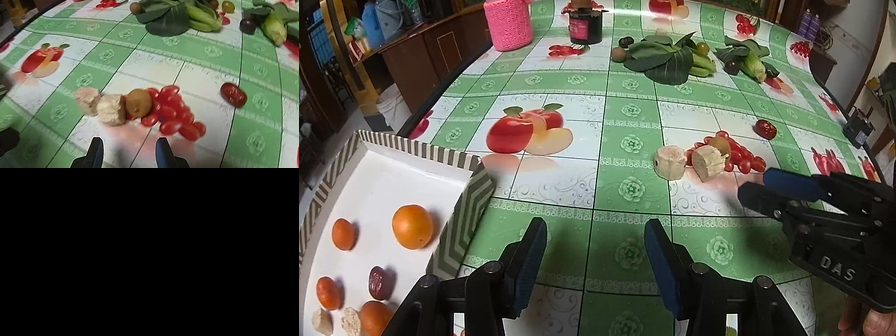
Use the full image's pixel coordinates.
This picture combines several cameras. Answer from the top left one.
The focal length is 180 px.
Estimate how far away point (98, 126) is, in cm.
16.8
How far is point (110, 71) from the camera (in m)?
0.212
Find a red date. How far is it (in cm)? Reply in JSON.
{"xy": [233, 95], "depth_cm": 14.7}
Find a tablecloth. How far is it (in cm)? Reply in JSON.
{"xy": [183, 65], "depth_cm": 19.8}
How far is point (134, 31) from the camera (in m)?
0.258
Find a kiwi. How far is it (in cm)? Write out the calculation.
Location: (139, 106)
Edge pixels: (138, 88), (138, 117)
Size in the image = 117 − 88 = 29 px
Physical size ≈ 2.6 cm
Distance from the camera = focal length × physical size / size in the image = 180 × 2.6 / 29 = 16.1 cm
